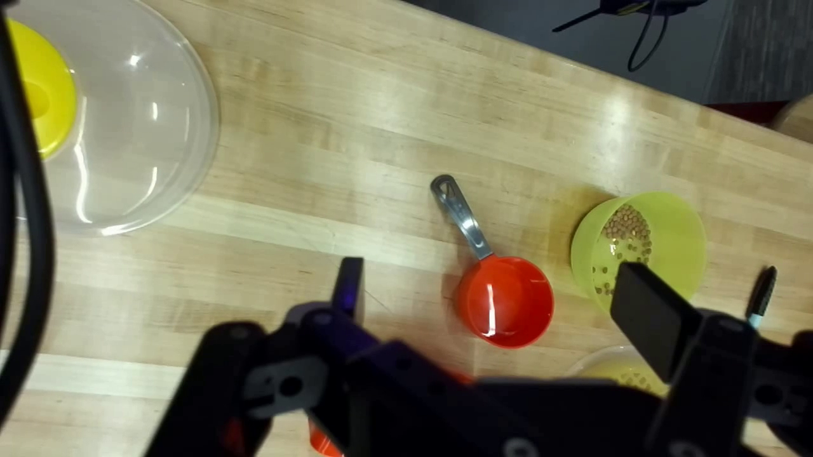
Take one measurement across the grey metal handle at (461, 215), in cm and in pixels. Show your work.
True size ≈ 7.7 cm
Opposite edges: (437, 176), (487, 256)
Size in pixels = sqrt((487 - 437)^2 + (256 - 176)^2) = 94 px
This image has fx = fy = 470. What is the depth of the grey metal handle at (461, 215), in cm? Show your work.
Distance = focal length * true size / size in pixels = 470 * 7.7 / 94 = 38.5 cm
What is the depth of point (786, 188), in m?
0.48
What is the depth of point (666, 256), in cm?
43.8
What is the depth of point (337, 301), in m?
0.12
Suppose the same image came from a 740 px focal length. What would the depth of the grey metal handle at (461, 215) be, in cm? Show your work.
Distance = focal length * true size / size in pixels = 740 * 7.7 / 94 = 60.6 cm
